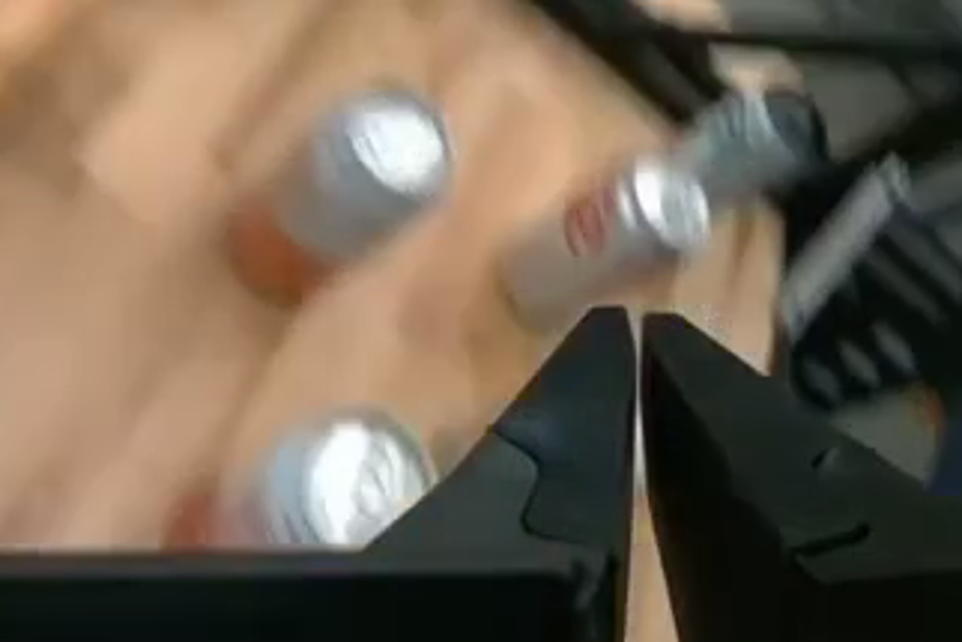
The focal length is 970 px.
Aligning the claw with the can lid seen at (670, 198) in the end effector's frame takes 0.05m right and 0.13m down.
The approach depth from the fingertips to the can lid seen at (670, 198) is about 0.39m.
